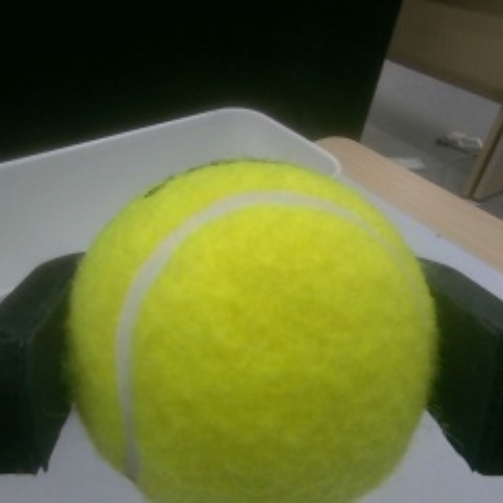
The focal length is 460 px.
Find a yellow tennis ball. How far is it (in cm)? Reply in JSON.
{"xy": [252, 319], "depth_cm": 6.4}
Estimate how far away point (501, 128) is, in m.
1.442
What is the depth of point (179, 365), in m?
0.065
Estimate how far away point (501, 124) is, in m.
1.438
